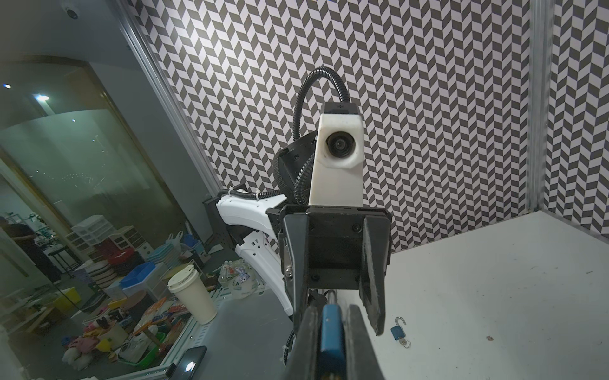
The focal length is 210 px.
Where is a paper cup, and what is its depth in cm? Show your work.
Position in the image: (193, 293)
Edge pixels: (177, 272), (212, 319)
Size in the image = sqrt((212 - 177)^2 + (319 - 272)^2) = 59 px
Physical size ≈ 19.3 cm
Depth = focal length * physical size / size in the image = 210 * 19.3 / 59 = 68.7 cm
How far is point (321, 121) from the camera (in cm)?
15.0
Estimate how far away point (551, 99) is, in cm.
57.4
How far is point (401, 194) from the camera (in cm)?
72.4
